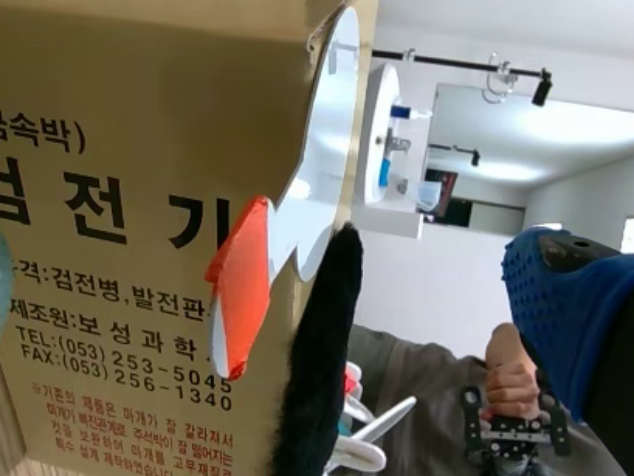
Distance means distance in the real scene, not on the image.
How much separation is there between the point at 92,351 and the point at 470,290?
8.118 ft

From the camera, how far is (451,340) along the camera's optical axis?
2.556 metres

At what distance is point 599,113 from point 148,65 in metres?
2.694

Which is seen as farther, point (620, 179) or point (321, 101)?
point (620, 179)

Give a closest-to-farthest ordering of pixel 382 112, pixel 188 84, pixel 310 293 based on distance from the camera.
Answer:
pixel 188 84 < pixel 310 293 < pixel 382 112

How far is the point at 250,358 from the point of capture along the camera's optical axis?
16.7 centimetres

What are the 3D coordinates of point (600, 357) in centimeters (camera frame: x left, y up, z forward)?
(-4.3, -1.8, 9.1)

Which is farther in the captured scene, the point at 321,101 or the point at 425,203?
the point at 425,203

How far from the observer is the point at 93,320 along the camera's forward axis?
175 mm

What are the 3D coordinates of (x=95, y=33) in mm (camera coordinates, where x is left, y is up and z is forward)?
(47, 43, 126)

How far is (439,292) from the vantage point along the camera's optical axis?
8.425 feet

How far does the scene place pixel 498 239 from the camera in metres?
2.537

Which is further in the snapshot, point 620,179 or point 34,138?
point 620,179

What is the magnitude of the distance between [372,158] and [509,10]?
2.421ft

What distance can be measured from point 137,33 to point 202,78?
0.016 metres

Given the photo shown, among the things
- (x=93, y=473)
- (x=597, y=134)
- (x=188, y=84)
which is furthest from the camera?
(x=597, y=134)

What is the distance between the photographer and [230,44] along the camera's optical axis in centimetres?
12.1

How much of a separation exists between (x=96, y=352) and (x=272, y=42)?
0.371 feet

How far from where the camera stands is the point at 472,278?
2.546 meters

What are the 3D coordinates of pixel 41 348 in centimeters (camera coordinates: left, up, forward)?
(8.7, -3.5, 18.9)

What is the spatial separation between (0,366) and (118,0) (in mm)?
136

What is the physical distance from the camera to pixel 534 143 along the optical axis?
2.653 meters

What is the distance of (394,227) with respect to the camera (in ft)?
7.629
